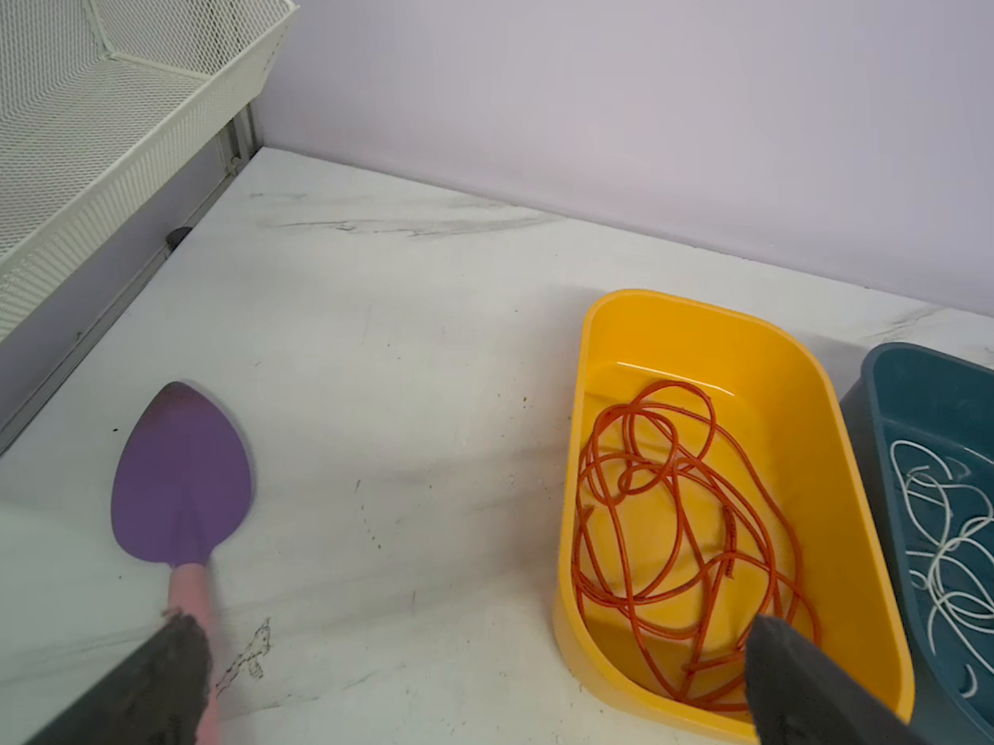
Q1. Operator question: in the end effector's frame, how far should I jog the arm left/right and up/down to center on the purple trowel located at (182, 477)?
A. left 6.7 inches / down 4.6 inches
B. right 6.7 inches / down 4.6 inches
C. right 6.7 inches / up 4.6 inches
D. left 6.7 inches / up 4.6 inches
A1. A

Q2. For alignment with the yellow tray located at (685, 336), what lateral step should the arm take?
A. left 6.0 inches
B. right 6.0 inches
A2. B

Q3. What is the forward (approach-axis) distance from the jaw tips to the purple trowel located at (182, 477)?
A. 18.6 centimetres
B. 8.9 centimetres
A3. A

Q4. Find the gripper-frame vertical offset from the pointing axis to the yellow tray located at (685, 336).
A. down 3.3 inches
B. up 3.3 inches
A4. A

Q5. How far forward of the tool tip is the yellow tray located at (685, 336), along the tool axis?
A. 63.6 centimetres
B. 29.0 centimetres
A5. B

